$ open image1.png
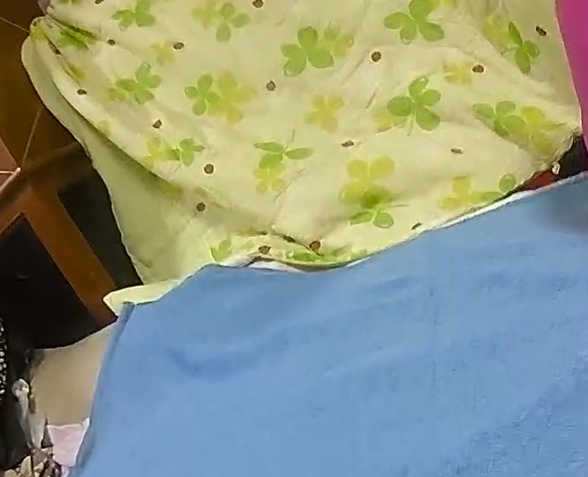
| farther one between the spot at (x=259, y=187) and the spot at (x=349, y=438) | The spot at (x=259, y=187) |
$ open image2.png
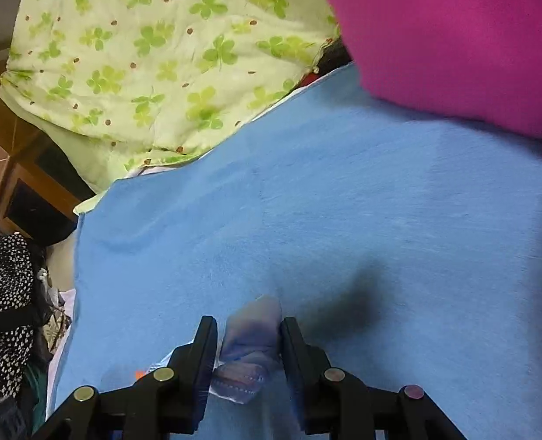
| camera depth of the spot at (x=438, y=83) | 0.182 metres |
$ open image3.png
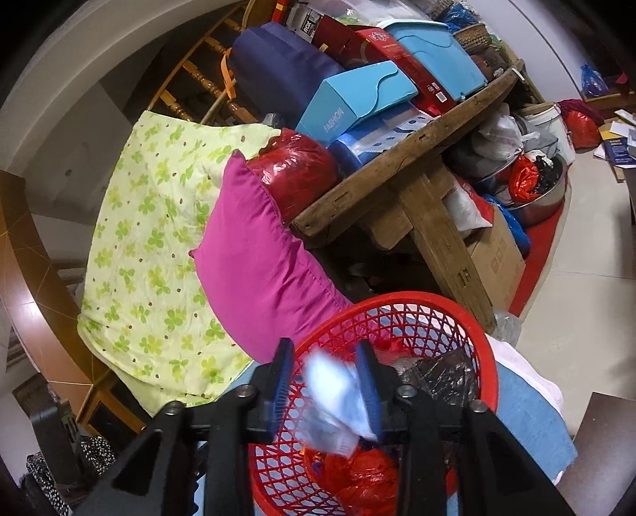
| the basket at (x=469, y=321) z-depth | 0.155 metres |
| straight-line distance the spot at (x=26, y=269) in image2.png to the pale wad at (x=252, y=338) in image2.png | 0.890 metres |
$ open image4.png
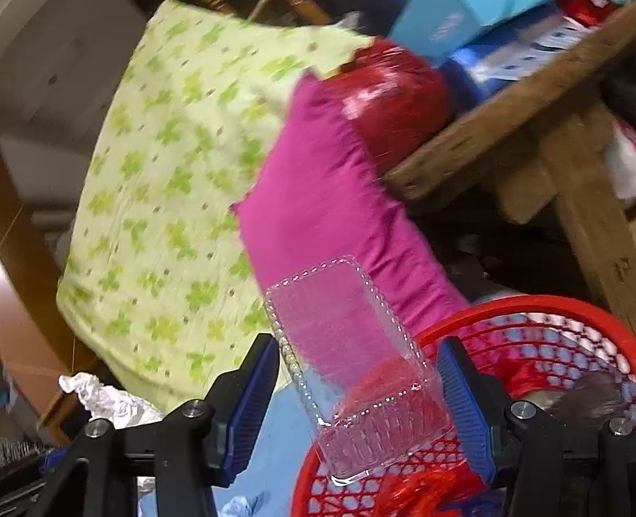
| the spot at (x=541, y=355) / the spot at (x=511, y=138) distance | 0.269 metres |
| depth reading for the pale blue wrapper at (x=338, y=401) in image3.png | 0.102 metres |
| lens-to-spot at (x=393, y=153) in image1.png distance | 0.866 metres |
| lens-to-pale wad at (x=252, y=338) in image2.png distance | 0.104 metres |
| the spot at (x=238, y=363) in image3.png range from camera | 0.898 metres |
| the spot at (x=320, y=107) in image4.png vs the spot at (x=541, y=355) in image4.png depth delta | 0.063 metres |
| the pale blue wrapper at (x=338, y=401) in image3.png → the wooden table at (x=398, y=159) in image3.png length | 0.410 metres |
